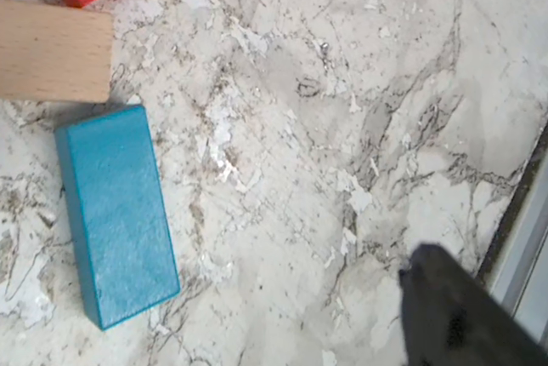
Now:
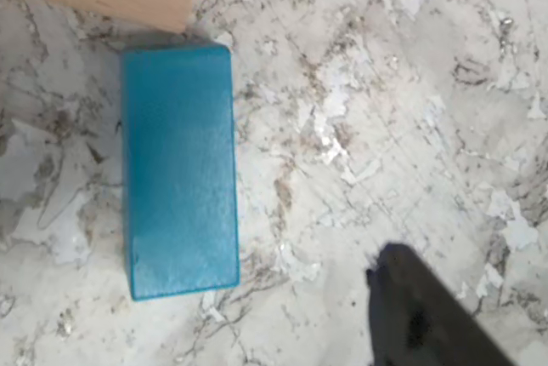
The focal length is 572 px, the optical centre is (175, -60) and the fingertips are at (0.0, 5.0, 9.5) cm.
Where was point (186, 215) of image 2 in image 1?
[133, 246]
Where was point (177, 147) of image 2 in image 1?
[116, 194]
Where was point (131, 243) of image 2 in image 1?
[91, 284]
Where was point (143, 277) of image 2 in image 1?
[107, 308]
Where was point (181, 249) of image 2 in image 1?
[133, 275]
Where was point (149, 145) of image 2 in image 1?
[93, 198]
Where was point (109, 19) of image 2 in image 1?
[42, 103]
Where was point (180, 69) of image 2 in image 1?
[107, 130]
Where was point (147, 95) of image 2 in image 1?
[84, 158]
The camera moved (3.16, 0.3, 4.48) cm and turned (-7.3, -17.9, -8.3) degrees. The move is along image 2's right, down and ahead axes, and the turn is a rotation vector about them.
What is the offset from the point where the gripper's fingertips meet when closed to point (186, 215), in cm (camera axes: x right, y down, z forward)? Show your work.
Same point in image 1: (133, 246)
Lens distortion: small
With the camera's turn undone = (133, 246) rotated by (7.3, 17.9, 8.3) degrees = (274, 165)
Parallax in x = 274 - 186 = 88 px
Pixels from centre = 274 - 175 = 99 px
Depth = (focal length × move right - pixels from centre × move ahead) / parallax = (572 × 3.16 - 99 × 4.48) / 88 = (1807.52 - 443.52) / 88 = 1364 / 88 = 15.5 cm
Right of the camera ≈ 0.3 cm
Down from the camera ≈ 7.0 cm
Offset = (right, down, depth) - fingertips = (0.3, 7.0, 15.5) - (0.0, 5.0, 9.5) = (0.3, 2.0, 6.0) cm
Would closing now pinch that exact spot? no
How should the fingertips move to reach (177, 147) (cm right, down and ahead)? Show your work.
Same point in image 1: (116, 194)
Lens distortion: small
With the camera's turn undone = (116, 194) rotated by (7.3, 17.9, 8.3) degrees = (265, 114)
Parallax in x = 265 - 177 = 88 px
Pixels from centre = 265 - 175 = 90 px
Depth = (focal length × move right - pixels from centre × move ahead) / parallax = (572 × 3.16 - 90 × 4.48) / 88 = (1807.52 - 403.2) / 88 = 1404.32 / 88 = 16.0 cm
Right of the camera ≈ 0.1 cm
Down from the camera ≈ 5.4 cm
Offset = (right, down, depth) - fingertips = (0.1, 5.4, 16.0) - (0.0, 5.0, 9.5) = (0.1, 0.4, 6.5) cm
Would closing now pinch that exact spot? no
